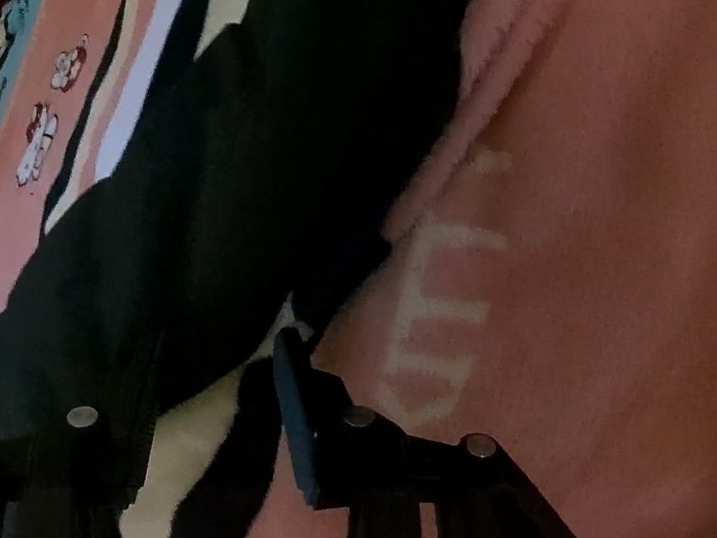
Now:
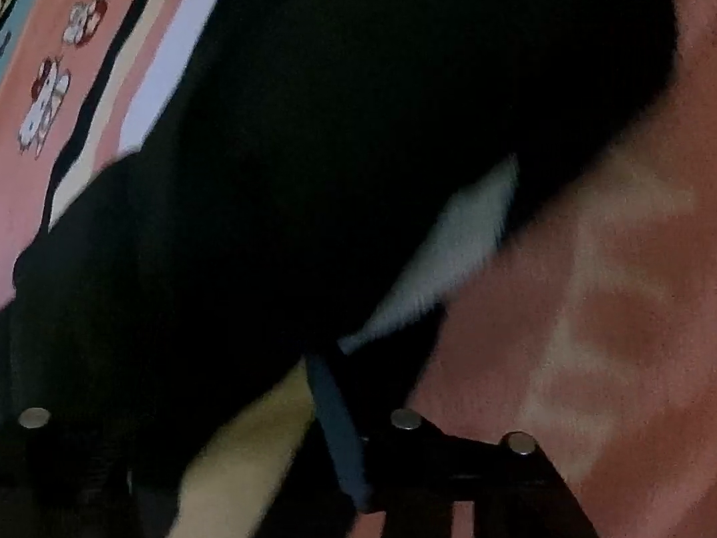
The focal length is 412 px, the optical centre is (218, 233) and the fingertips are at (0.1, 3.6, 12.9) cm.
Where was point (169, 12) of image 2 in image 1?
[130, 59]
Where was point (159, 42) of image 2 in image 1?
[123, 86]
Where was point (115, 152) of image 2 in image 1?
[92, 182]
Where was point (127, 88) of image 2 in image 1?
[100, 127]
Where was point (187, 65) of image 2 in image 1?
[142, 106]
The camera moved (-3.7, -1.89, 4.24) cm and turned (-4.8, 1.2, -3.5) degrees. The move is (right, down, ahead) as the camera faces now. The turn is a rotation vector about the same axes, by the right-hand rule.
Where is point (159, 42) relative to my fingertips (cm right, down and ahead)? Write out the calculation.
Match in image 1: (123, 86)
Lens distortion: large, but it has little effect on this depth
Corrected for the turn = (123, 86) rotated by (4.8, -1.2, 3.5) degrees = (121, 39)
Parallax in x = 121 - 159 = -38 px
Pixels from centre = 121 - 218 = -97 px
Depth = (focal length × move right - pixels from centre × move ahead) / parallax = (412 × (-3.7) - (-97) × 4.24) / (-38) = (-1524.4 - (-411.28)) / (-38) = -1113.12 / (-38) = 29.3 cm
Right of the camera ≈ -4.5 cm
Down from the camera ≈ -14.9 cm
From the fingertips = (right, down, depth) - fingertips = (-4.5, -14.9, 29.3) - (0.1, 3.6, 12.9) = (-4.6, -18.5, 16.4) cm
Would closing now pinch that exact spot? no
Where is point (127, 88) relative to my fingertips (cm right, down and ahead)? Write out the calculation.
Match in image 1: (100, 127)
Lens distortion: small
Corrected for the turn = (100, 127) rotated by (4.8, -1.2, 3.5) degrees = (95, 81)
Parallax in x = 95 - 127 = -32 px
Pixels from centre = 95 - 218 = -123 px
Depth = (focal length × move right - pixels from centre × move ahead) / parallax = (412 × (-3.7) - (-123) × 4.24) / (-32) = (-1524.4 - (-521.52)) / (-32) = -1002.88 / (-32) = 31.3 cm
Right of the camera ≈ -7.3 cm
Down from the camera ≈ -11.7 cm
From the fingertips = (right, down, depth) - fingertips = (-7.3, -11.7, 31.3) - (0.1, 3.6, 12.9) = (-7.4, -15.3, 18.4) cm
Would closing now pinch that exact spot? no
